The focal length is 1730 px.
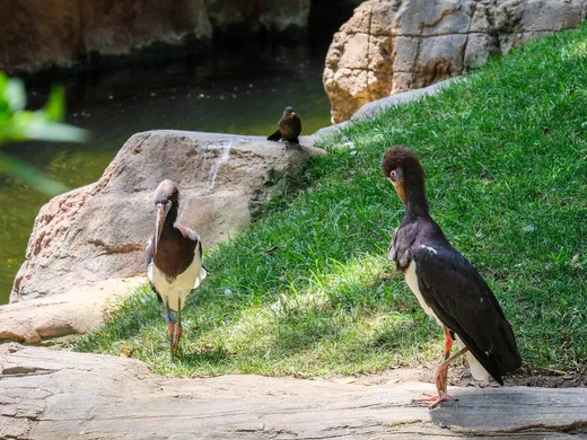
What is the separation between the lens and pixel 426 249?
7434 millimetres

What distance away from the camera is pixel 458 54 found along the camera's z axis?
70.2ft

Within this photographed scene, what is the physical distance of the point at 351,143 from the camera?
1623 cm

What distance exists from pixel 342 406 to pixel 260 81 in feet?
98.8

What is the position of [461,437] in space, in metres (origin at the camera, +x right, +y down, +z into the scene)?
(0.68, 0.88, 6.97)

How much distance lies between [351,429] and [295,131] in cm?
856

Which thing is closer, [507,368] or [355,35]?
[507,368]

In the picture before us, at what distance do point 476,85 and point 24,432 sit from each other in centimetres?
947

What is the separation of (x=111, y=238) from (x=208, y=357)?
16.6ft

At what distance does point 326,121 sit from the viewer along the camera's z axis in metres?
30.9

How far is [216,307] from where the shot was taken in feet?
39.4

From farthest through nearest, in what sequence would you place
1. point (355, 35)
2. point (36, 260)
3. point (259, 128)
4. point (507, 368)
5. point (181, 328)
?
point (259, 128), point (355, 35), point (36, 260), point (181, 328), point (507, 368)

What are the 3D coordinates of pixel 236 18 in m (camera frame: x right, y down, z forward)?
(-1.50, -5.31, 45.46)

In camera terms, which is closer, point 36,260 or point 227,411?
point 227,411

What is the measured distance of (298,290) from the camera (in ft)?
38.3

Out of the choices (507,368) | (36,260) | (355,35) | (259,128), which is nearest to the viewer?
(507,368)

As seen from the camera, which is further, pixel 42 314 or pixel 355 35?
pixel 355 35

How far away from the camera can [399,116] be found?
16835mm

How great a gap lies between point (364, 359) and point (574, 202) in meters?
2.56

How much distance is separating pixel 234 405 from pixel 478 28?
13882 millimetres

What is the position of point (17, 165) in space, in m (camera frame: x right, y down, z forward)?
(-0.34, -0.07, 2.15)

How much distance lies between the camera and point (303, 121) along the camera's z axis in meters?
31.1

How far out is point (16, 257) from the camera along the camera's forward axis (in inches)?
865
